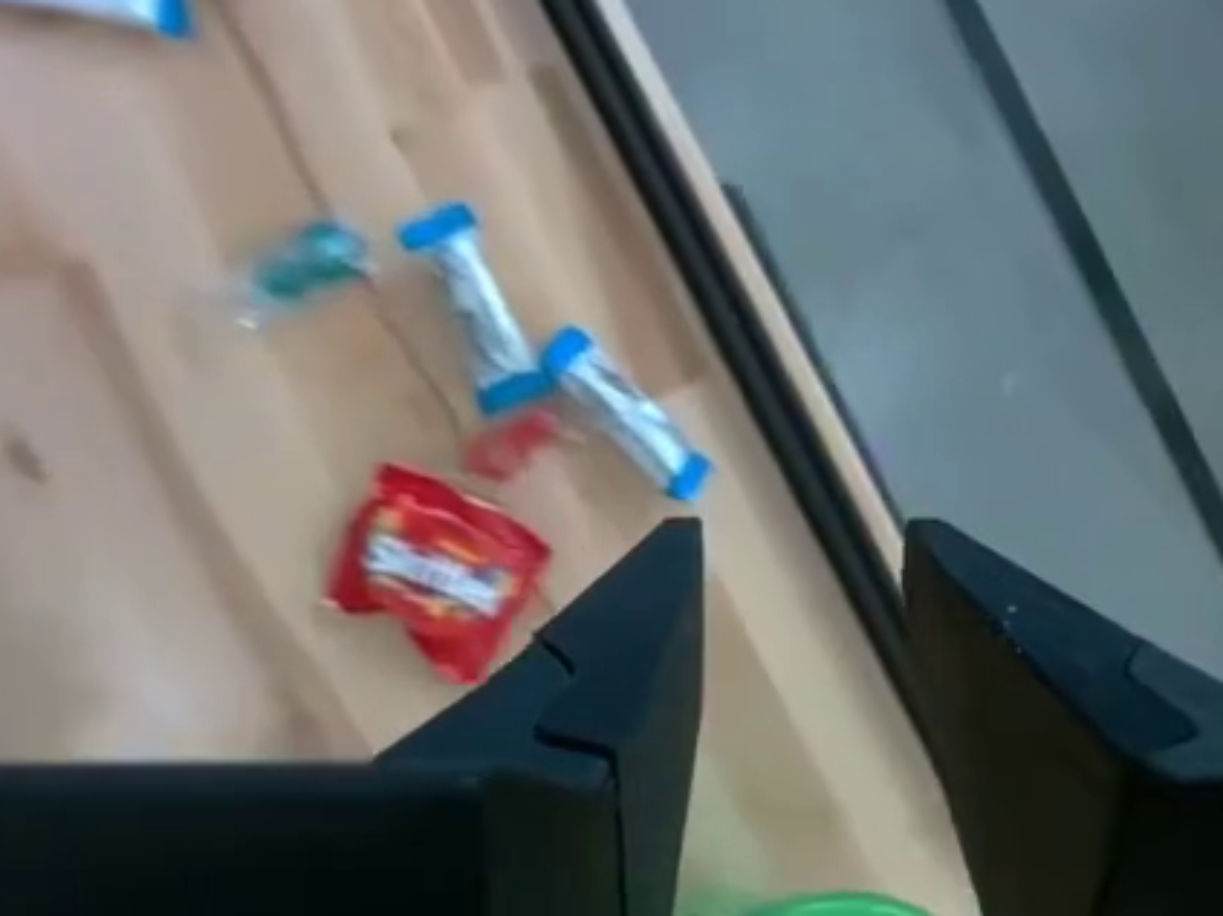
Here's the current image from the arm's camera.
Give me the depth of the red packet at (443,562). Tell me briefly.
In camera coordinates, the red packet at (443,562) has a depth of 0.383 m.
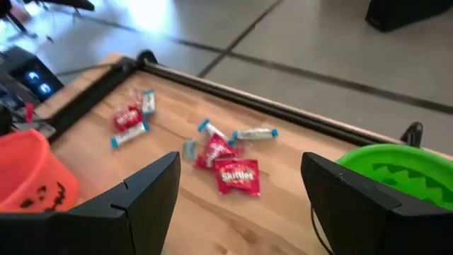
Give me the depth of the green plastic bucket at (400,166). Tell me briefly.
In camera coordinates, the green plastic bucket at (400,166) has a depth of 0.283 m.
